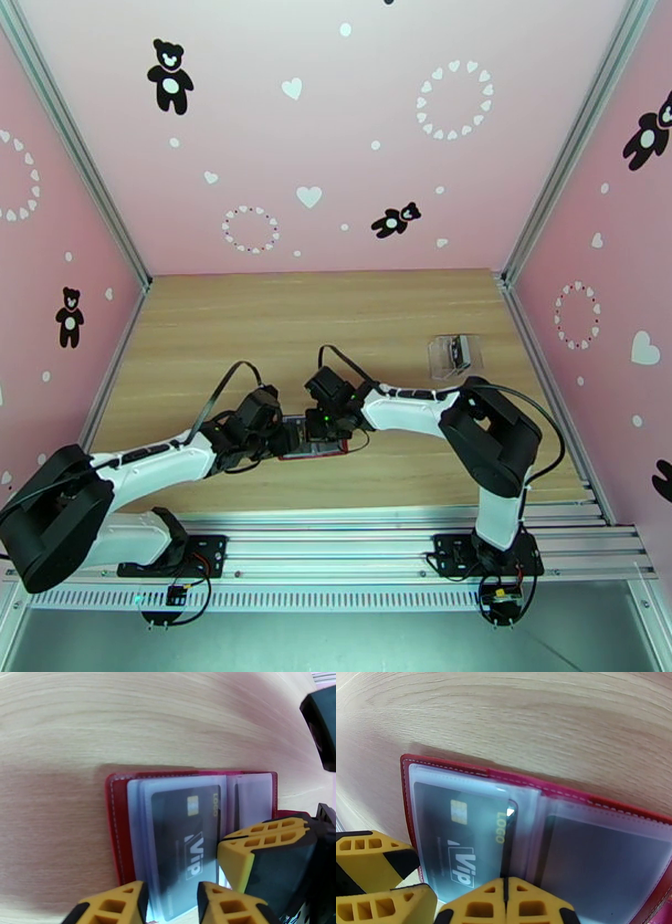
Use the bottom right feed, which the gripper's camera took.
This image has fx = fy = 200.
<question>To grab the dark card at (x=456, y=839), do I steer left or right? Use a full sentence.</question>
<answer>Horizontally, the dark card at (x=456, y=839) is offset from the gripper to the left.</answer>
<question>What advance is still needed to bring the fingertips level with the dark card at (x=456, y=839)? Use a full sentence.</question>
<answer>The forward offset of the dark card at (x=456, y=839) from the gripper's fingertips along the approach axis is 1.5 cm.</answer>
